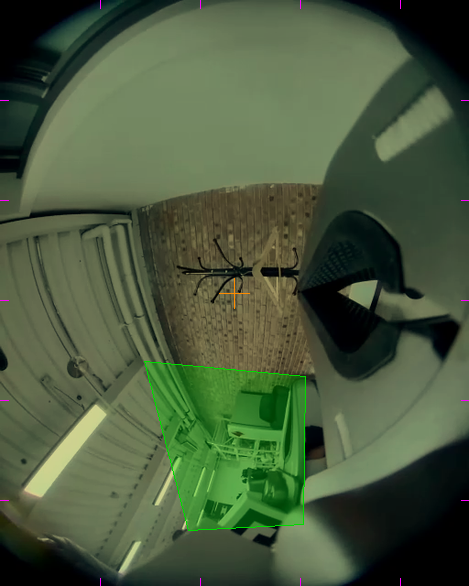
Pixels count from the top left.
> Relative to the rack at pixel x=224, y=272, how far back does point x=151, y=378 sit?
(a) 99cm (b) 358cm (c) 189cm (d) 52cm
a
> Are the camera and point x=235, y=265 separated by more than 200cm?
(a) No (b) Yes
a
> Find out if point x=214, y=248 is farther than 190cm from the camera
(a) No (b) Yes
a
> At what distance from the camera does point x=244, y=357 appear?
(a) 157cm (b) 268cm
a
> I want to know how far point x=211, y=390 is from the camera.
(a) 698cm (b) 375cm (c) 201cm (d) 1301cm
c
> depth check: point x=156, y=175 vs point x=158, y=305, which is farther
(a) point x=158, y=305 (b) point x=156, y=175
a
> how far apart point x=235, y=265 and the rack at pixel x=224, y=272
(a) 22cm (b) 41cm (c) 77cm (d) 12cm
b
